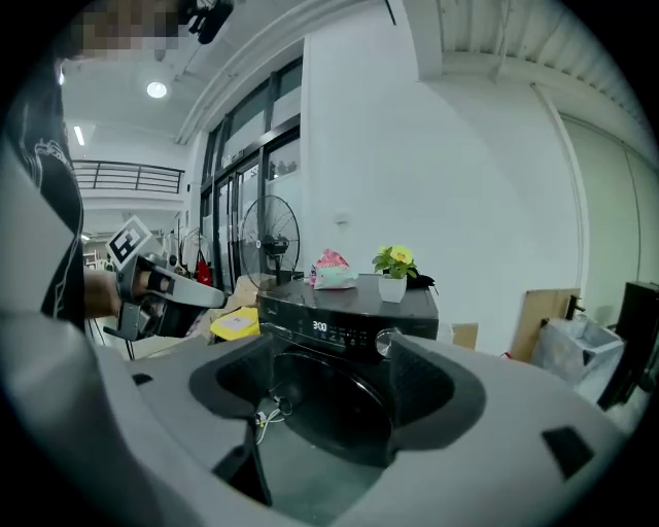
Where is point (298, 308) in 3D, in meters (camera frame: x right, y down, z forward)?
(-0.089, 0.138, 0.439)

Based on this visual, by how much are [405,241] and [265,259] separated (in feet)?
5.713

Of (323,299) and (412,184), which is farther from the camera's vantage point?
(412,184)

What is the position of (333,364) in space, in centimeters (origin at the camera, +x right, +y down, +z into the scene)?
(1.2, 27.5, 36.7)

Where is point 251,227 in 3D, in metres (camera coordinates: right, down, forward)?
(-1.164, -0.503, 2.189)

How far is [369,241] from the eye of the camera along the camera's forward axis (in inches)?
43.76

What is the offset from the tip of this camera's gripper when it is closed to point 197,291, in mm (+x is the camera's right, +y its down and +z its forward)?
(-161, -14, 55)

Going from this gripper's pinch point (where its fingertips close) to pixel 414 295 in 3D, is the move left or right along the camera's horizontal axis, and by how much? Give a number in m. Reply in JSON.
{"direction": "right", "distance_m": 0.267}

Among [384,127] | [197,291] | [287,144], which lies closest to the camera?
[197,291]

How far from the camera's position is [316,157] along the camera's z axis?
1.236 meters

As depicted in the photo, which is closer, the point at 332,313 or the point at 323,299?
the point at 332,313

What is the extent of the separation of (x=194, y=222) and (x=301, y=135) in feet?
11.332

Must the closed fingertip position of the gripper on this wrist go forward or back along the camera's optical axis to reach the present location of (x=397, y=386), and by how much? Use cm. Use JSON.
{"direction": "back", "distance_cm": 3.9}

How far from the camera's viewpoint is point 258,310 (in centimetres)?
55.5

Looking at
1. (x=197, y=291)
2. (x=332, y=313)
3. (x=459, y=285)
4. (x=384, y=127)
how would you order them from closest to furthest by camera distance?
(x=197, y=291), (x=332, y=313), (x=459, y=285), (x=384, y=127)

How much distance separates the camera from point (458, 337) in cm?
78.9

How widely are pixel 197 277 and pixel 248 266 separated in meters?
1.207

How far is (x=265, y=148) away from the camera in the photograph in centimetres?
192.4

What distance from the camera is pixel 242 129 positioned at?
7.605 ft

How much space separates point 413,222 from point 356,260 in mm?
488

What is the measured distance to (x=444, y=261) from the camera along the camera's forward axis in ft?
2.879

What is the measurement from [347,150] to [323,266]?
106.8cm

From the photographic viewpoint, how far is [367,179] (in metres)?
1.063

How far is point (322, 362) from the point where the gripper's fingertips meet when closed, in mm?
343

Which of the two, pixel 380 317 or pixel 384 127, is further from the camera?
pixel 384 127

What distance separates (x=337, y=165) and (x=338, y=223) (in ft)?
1.623

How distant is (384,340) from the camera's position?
310 millimetres
